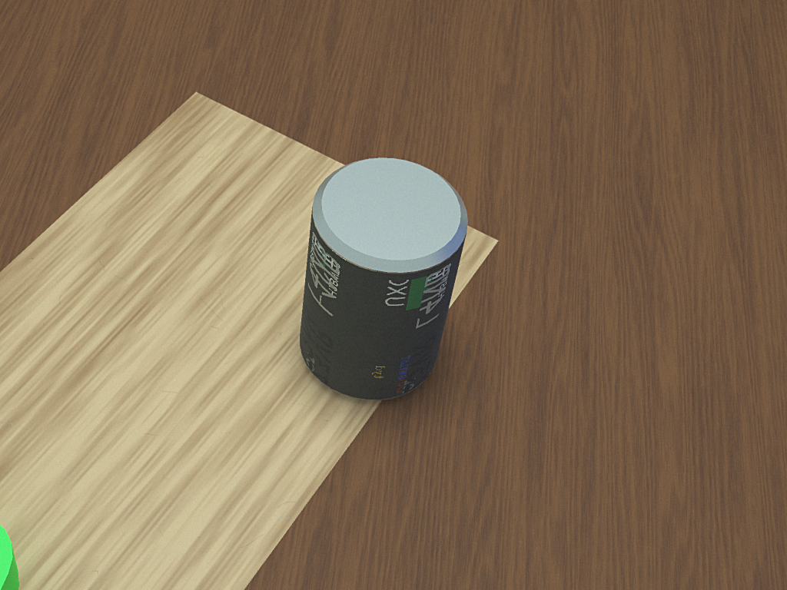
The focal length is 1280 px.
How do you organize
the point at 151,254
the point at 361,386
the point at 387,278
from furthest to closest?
1. the point at 151,254
2. the point at 361,386
3. the point at 387,278

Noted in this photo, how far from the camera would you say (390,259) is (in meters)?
0.580

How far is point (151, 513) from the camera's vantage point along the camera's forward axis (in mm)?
607

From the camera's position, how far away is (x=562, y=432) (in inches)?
26.17

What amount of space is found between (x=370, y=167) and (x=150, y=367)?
158 millimetres

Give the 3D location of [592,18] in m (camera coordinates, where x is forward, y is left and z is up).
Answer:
(0.892, -0.139, 0.193)

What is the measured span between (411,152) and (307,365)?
0.594ft

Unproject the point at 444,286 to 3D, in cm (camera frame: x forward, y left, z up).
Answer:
(60.9, -2.4, 0.4)

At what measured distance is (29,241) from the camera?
0.705m

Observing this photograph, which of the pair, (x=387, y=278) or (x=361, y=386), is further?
(x=361, y=386)

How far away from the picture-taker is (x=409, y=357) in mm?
637

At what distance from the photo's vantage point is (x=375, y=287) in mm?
589

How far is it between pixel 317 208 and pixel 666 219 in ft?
0.878

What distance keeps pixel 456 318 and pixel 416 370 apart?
0.064 metres

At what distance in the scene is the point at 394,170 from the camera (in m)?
0.616

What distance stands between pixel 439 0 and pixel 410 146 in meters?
0.150

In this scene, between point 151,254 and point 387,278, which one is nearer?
point 387,278

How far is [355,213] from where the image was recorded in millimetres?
595

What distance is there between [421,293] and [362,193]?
5.5cm

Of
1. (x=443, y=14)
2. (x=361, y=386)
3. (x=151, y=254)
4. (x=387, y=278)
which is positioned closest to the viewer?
(x=387, y=278)

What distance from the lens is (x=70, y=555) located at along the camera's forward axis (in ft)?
1.931

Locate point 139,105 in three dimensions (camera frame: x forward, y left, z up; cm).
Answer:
(78.4, 15.6, 11.6)

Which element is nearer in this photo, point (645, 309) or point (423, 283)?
point (423, 283)
